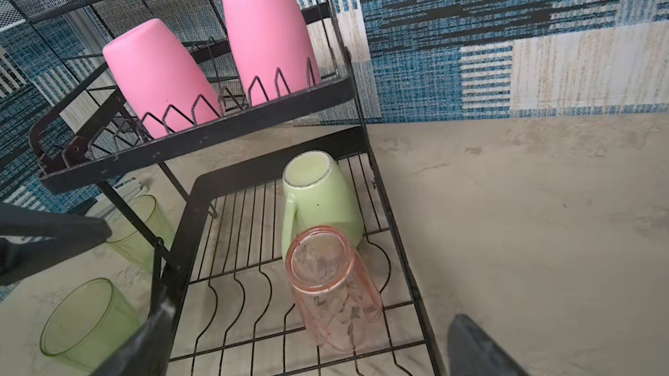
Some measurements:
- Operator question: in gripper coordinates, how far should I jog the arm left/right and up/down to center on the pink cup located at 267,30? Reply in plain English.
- To center the pink cup located at 267,30 on the tool axis, the gripper moves 1.5 inches to the left and 2.0 inches up.
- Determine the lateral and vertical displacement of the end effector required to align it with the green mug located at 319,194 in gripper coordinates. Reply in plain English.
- In the gripper frame, pointing the fingers straight at the green mug located at 319,194 calls for a shift of 0.3 inches to the right and 4.0 inches down.
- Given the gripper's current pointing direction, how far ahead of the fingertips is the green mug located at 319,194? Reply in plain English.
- About 8.9 inches along the axis.
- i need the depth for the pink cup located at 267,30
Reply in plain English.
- Maybe 10.9 inches.
